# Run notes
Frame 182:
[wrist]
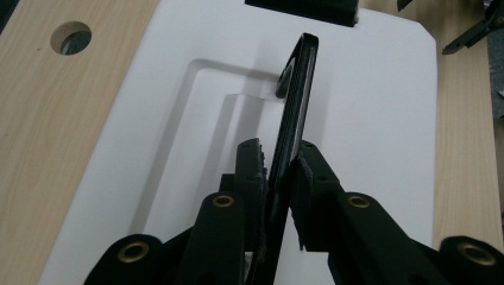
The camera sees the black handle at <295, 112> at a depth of 9 cm.
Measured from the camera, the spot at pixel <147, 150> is 12 cm away.
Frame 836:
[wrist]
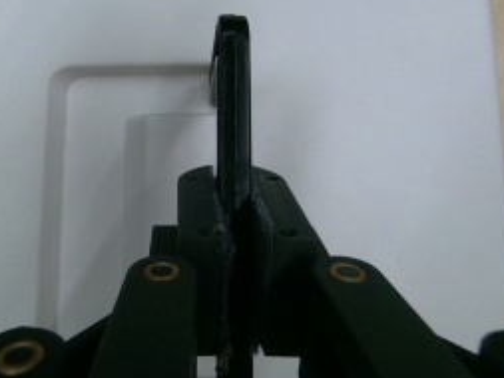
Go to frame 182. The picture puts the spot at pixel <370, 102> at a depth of 14 cm.
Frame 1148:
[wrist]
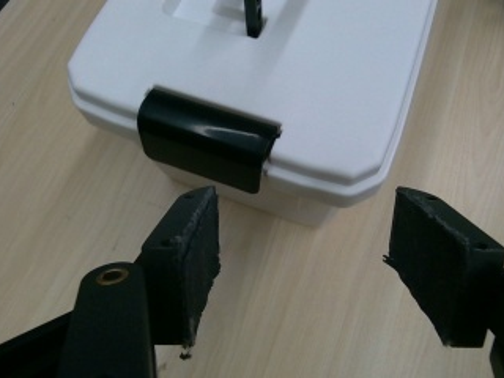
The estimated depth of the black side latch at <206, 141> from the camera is 17 cm.
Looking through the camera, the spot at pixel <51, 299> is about 29 cm away.
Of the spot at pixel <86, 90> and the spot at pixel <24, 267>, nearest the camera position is the spot at pixel <86, 90>.
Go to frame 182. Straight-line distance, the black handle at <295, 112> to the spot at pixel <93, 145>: 27 cm.
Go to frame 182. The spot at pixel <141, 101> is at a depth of 13 cm.
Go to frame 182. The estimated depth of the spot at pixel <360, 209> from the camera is 7 cm.
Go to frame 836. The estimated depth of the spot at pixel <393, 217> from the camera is 18 cm.
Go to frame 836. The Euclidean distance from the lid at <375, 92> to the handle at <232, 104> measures 10 cm.
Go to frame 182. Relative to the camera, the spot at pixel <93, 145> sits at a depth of 28 cm.
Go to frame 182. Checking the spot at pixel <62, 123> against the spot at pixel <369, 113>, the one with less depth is the spot at pixel <369, 113>.
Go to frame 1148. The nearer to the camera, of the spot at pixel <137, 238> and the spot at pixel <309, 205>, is the spot at pixel <309, 205>.
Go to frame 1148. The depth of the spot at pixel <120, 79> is 18 cm.
